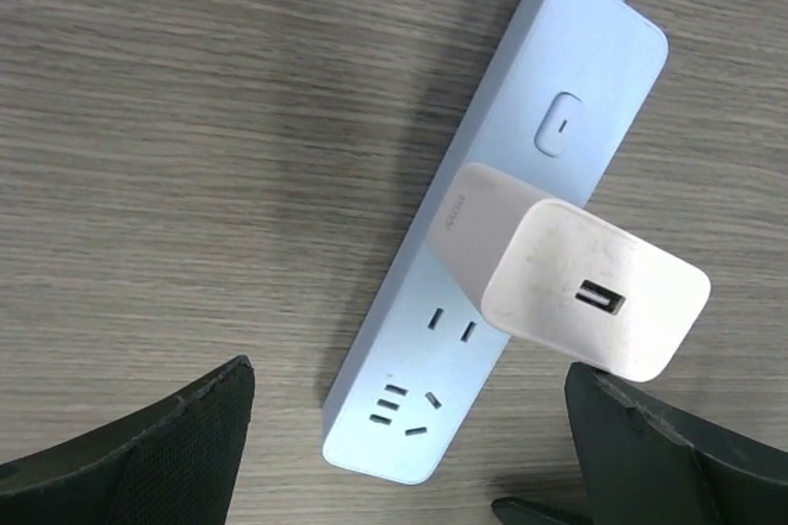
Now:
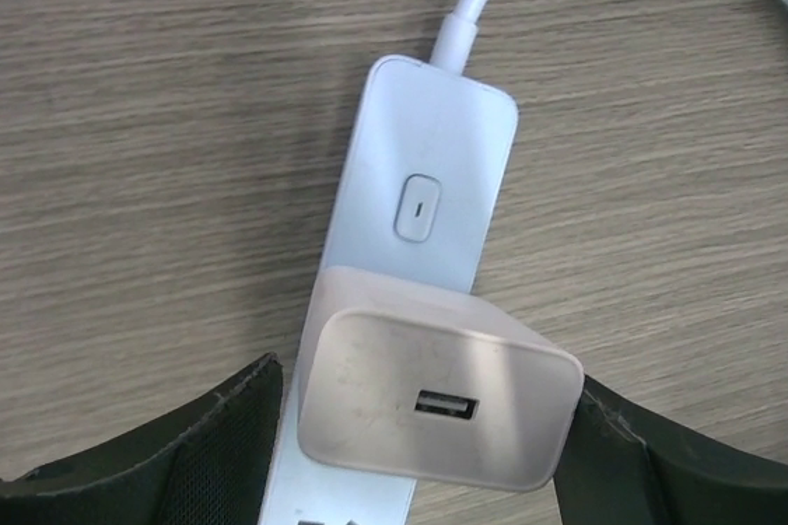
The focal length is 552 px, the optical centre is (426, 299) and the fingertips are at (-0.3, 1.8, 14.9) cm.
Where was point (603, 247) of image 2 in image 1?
[673, 190]
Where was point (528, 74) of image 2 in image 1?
[668, 3]
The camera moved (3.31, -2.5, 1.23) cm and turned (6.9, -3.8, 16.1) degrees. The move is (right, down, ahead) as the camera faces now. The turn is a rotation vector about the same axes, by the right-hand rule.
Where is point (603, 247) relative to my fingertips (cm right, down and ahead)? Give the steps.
Match in image 1: (673, 190)
Lens distortion: small
Corrected for the turn = (673, 190) rotated by (-6.9, 3.8, -16.1) degrees = (680, 185)
Shift in x = 680 − 603 = 77 px
Pixels from centre = 680 − 426 = 254 px
Depth = (focal length × move right − pixels from centre × move ahead) ÷ shift = (552 × 3.31 − 254 × 1.23) ÷ 77 = (1827.12 − 312.42) ÷ 77 = 1514.7 ÷ 77 = 19.7 cm
Right of the camera = (x − centre x) × depth ÷ focal length = (603 − 426) × 19.7 ÷ 552 = 6.3 cm
Down from the camera = (y − centre y) × depth ÷ focal length = (247 − 299) × 19.7 ÷ 552 = -1.9 cm
Offset = (right, down, depth) − fingertips = (6.3, -1.9, 19.7) − (-0.3, 1.8, 14.9) = (6.6, -3.7, 4.8) cm
Would closing now pinch that exact spot? no
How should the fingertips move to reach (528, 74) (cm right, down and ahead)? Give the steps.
Match in image 1: (668, 3)
Lens distortion: small
Corrected for the turn = (668, 3) rotated by (-6.9, 3.8, -16.1) degrees = (615, 20)
Shift in x = 615 − 528 = 87 px
Pixels from centre = 615 − 426 = 189 px
Depth = (focal length × move right − pixels from centre × move ahead) ÷ shift = (552 × 3.31 − 189 × 1.23) ÷ 87 = (1827.12 − 232.47) ÷ 87 = 1594.65 ÷ 87 = 18.3 cm
Right of the camera = (x − centre x) × depth ÷ focal length = (528 − 426) × 18.3 ÷ 552 = 3.4 cm
Down from the camera = (y − centre y) × depth ÷ focal length = (74 − 299) × 18.3 ÷ 552 = -7.5 cm
Offset = (right, down, depth) − fingertips = (3.4, -7.5, 18.3) − (-0.3, 1.8, 14.9) = (3.7, -9.3, 3.4) cm
Would closing now pinch that exact spot? no
